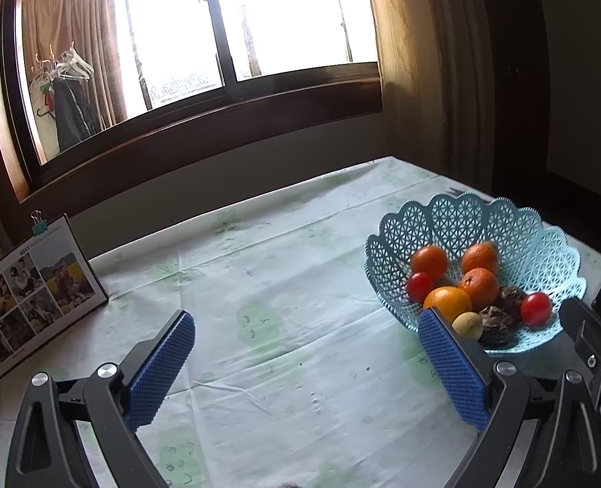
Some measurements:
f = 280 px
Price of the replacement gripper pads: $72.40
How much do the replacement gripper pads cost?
The replacement gripper pads cost $72.40.
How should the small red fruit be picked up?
Grip it gently with light pressure so that it doesn't get squashed.
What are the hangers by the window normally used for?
Hanging up clothes
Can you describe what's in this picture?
A robot's gripper fingers with blue pads reach over a table with a pale green-patterned cloth, where a lacy blue basket of fruit and a board of photos sit near a window.
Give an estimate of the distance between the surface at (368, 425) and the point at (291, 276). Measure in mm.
Looks like 188 millimeters.
